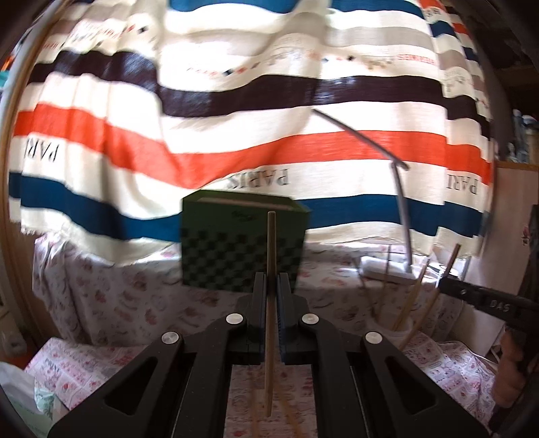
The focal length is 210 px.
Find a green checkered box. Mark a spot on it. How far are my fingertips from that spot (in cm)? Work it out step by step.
Where the fingertips would meet: pixel (267, 279), depth ≈ 13.1 cm
Green checkered box: pixel (243, 243), depth ≈ 27.4 cm
Ahead = object depth - fingertip depth = 27.4 - 13.1 = 14.3 cm
Right of the fingertips ≈ -3.3 cm
Down from the fingertips ≈ -1.1 cm
Distance = √(ahead² + right² + down²) = √(14.3² + (-3.3)² + (-1.1)²) = 14.7 cm
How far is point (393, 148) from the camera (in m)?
0.357
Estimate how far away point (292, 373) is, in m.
0.293
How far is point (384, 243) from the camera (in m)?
0.476
